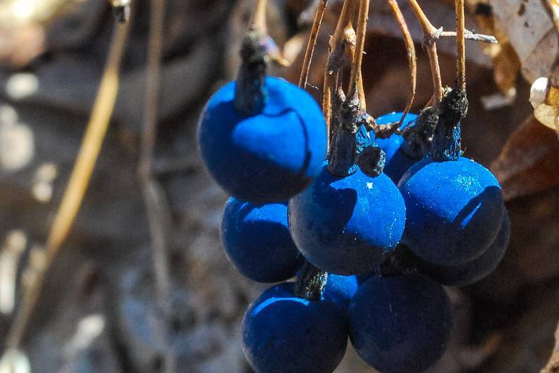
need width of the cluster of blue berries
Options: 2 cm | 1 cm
2 cm
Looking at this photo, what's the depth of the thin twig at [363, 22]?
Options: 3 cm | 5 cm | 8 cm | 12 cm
8 cm
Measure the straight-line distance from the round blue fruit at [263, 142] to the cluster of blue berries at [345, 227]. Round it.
1 cm.
